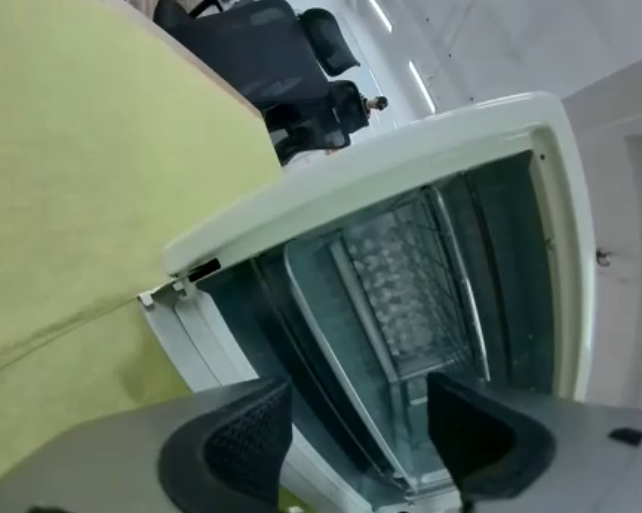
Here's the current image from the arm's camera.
Input: Work out which of the baking tray at (x=396, y=289) and point (x=538, y=334) is closer to the camera.
Output: Should be point (x=538, y=334).
Input: Work out how far point (x=246, y=82) is from the camera's viewpoint.
Output: It's about 64.4 centimeters away.
Input: distance from camera to point (x=334, y=452)?
Output: About 17.7 centimeters.
